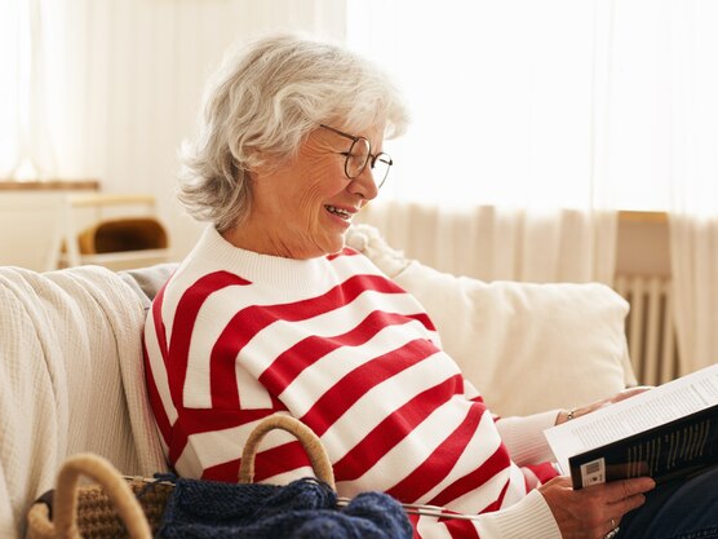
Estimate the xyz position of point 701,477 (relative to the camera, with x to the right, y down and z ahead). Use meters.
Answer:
(0.50, 0.30, 1.27)

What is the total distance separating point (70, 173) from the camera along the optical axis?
4187mm

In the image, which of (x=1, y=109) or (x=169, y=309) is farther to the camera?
(x=1, y=109)

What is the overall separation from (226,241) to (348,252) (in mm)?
299

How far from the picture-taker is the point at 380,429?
124cm

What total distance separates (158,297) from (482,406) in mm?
552

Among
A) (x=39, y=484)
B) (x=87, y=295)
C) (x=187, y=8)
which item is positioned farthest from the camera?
(x=187, y=8)

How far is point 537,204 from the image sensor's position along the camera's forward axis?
9.78 ft

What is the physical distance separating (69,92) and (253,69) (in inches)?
120

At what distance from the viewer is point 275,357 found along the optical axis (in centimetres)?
120

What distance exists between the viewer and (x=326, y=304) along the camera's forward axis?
139cm

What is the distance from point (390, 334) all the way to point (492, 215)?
5.60ft

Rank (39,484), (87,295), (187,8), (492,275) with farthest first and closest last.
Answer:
1. (187,8)
2. (492,275)
3. (87,295)
4. (39,484)

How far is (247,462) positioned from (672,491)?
648 mm

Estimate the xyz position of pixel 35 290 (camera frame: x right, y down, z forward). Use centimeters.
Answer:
(-45, 3, 124)

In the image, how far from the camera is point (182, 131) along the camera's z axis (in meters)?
3.87

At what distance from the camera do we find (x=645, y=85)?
2800 mm

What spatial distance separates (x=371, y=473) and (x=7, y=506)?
18.3 inches

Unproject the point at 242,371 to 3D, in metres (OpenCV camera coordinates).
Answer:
(-0.16, 0.14, 1.17)

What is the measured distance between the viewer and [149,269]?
5.09 feet

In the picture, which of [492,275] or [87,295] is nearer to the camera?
[87,295]

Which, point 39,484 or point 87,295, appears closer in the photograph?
point 39,484

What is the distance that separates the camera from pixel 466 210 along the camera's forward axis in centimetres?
309
